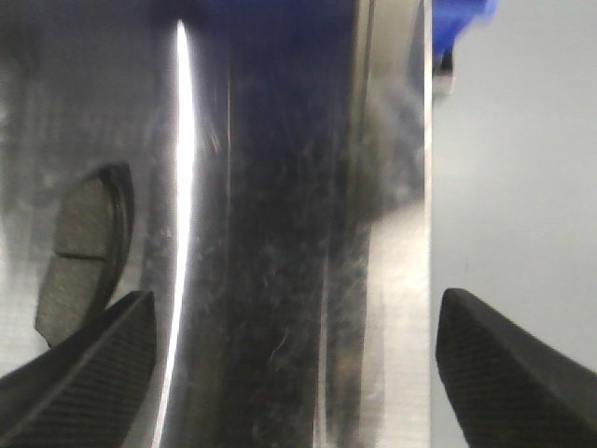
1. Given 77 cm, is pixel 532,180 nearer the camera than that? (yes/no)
no
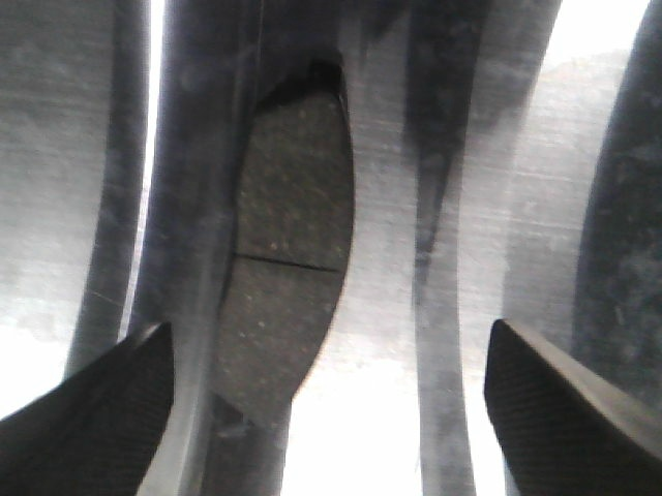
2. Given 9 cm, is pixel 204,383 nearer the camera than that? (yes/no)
no
